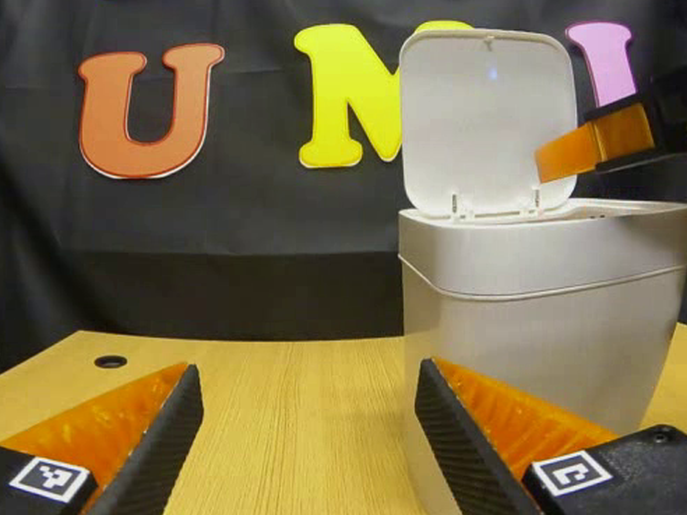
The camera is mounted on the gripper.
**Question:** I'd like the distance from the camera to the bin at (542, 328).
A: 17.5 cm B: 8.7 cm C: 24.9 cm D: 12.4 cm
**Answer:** C

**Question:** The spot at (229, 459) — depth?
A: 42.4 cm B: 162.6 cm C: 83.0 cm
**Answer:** A

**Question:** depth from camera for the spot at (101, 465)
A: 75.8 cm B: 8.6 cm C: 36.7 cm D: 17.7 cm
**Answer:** B

